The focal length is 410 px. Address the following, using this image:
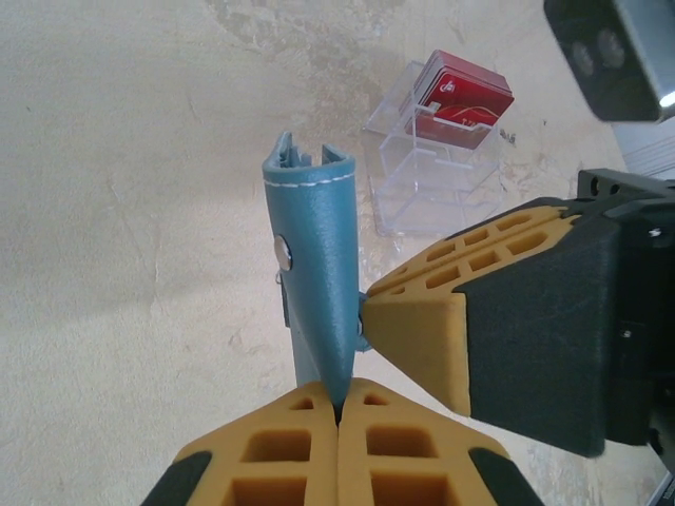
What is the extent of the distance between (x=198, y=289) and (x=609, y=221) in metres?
0.207

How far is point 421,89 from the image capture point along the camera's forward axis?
12.07 inches

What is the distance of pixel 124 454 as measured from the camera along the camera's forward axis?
20.1 cm

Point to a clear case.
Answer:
[422,194]

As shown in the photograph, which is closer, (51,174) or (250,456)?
(250,456)

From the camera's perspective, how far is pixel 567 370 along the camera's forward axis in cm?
9.6

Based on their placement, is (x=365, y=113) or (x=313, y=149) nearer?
(x=313, y=149)

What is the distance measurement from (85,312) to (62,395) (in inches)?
1.58

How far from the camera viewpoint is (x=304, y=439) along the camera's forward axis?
0.237ft

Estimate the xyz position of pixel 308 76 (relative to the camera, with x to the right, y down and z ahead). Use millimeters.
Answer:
(-20, -140, 330)

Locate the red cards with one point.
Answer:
[461,94]

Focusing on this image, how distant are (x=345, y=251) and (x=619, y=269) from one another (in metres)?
0.064

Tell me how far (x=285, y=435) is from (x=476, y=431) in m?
0.033

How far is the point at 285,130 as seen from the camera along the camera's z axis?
304 millimetres

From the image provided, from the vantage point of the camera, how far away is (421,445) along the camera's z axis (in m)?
0.072

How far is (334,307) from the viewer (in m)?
0.074

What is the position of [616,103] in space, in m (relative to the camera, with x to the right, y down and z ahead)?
(0.076, -0.039, 0.109)

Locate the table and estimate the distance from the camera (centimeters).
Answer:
[117,211], 22.7 centimeters

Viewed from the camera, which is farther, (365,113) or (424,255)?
(365,113)

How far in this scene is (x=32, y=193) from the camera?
20.7 centimetres

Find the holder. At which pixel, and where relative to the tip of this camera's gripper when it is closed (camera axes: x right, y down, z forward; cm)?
(317,265), offset (-0.3, -3.2, -2.3)
